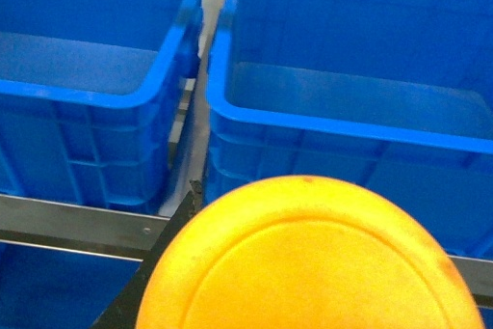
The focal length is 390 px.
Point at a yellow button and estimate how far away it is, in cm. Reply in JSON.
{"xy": [303, 257], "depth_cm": 7.5}
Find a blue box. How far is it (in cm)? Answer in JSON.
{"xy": [53, 49], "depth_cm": 60.3}
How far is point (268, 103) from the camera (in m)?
0.551
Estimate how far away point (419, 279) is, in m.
0.073
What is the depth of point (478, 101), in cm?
59.4
